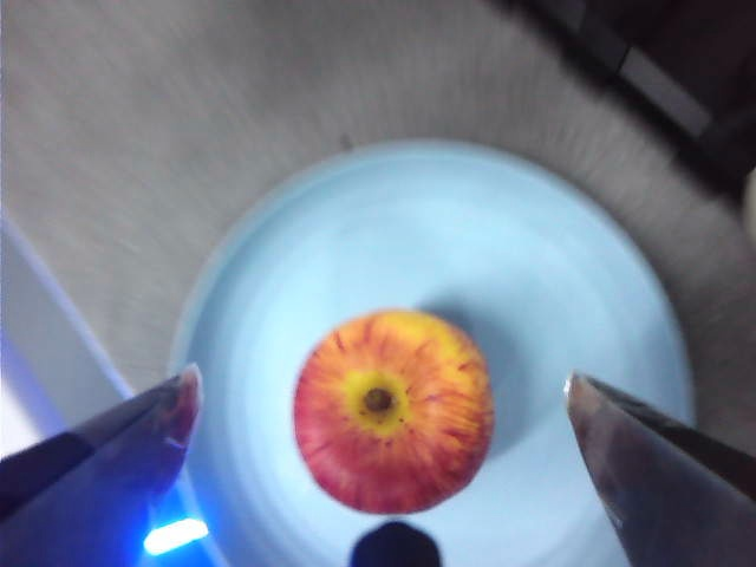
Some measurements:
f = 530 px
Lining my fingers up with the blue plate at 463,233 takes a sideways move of 3.3 cm to the right.
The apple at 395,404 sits 3.2 cm from the gripper's fingertips.
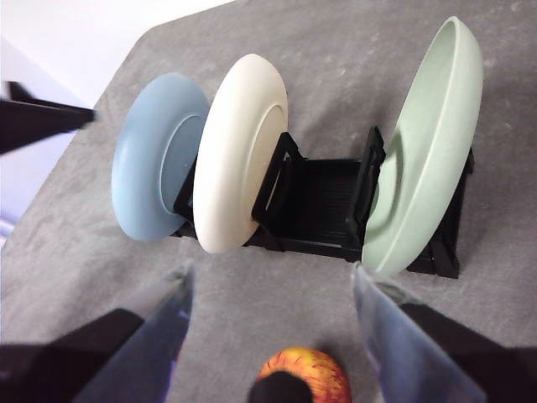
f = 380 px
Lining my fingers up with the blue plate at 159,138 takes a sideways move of 11.7 cm to the left.
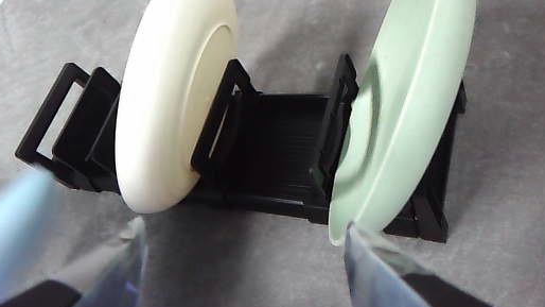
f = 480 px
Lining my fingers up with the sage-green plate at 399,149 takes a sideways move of 6.7 cm to the right.
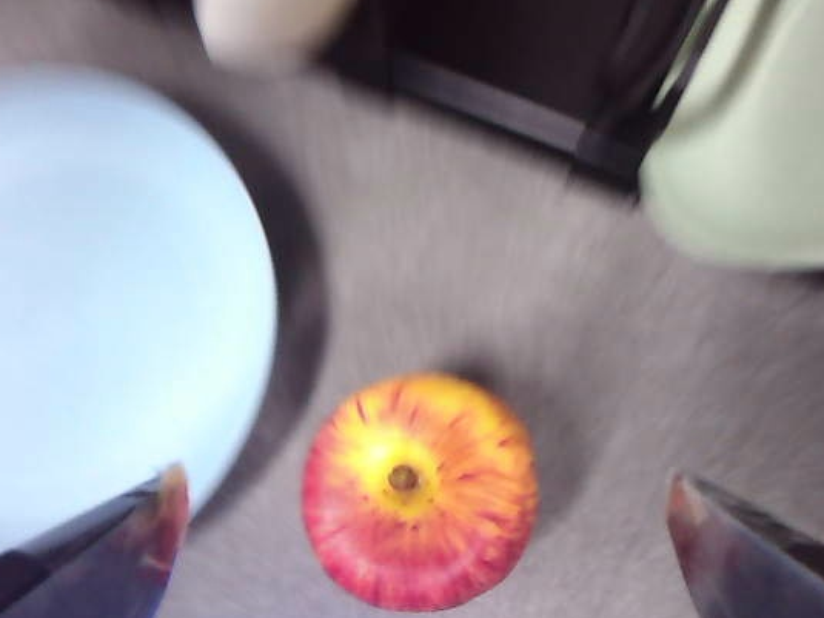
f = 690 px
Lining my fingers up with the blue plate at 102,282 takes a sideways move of 13.0 cm to the left.
